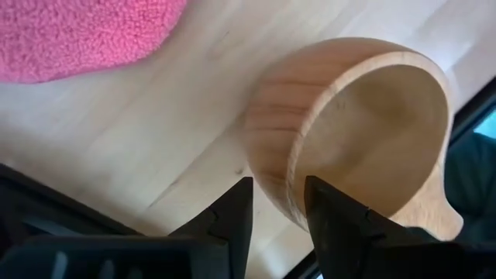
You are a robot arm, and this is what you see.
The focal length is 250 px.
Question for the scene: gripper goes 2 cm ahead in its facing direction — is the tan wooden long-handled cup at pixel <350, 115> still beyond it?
Yes
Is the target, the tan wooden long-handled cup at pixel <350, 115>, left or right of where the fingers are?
Right
